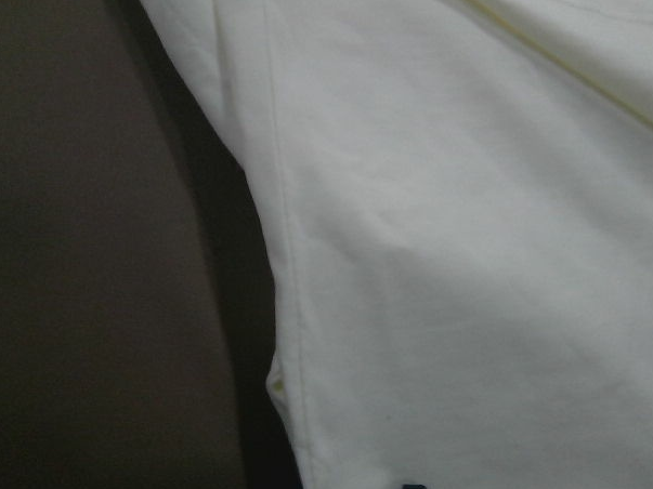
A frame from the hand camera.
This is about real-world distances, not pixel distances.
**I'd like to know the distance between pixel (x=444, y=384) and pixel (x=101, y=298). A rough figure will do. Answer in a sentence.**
As the crow flies, pixel (x=444, y=384) to pixel (x=101, y=298) is 11 cm.

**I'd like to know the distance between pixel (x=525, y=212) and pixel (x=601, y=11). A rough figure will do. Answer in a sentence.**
As the crow flies, pixel (x=525, y=212) to pixel (x=601, y=11) is 11 cm.

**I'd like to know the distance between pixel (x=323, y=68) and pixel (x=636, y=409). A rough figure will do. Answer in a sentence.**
As the crow flies, pixel (x=323, y=68) to pixel (x=636, y=409) is 16 cm.

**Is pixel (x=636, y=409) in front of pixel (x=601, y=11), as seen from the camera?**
yes

